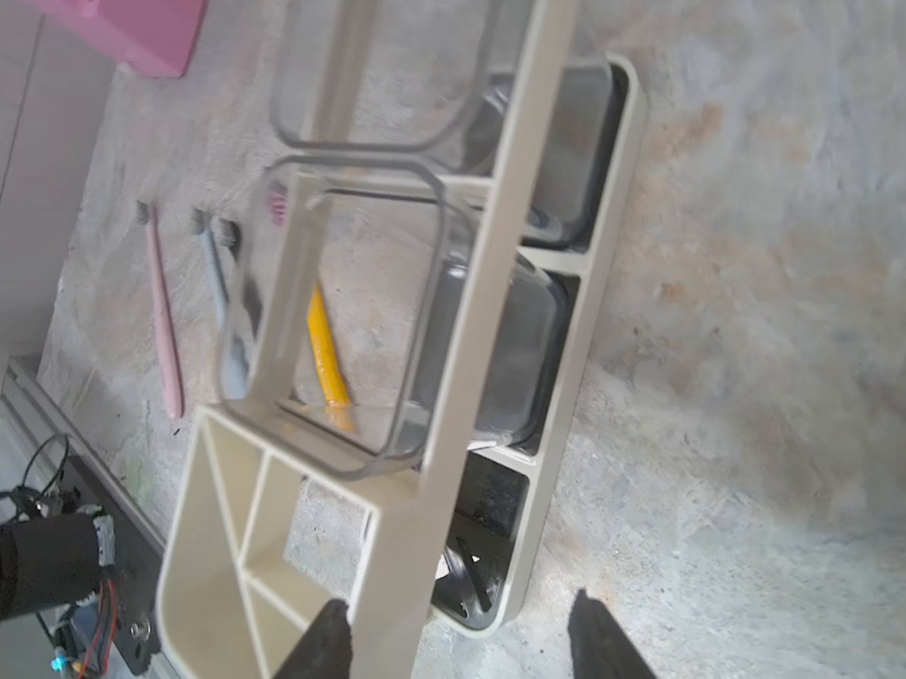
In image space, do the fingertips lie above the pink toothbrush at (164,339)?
No

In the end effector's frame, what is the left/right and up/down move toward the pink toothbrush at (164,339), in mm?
Left 238 millimeters / down 79 millimeters

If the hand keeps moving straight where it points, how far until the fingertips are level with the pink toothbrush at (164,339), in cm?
28.0 centimeters

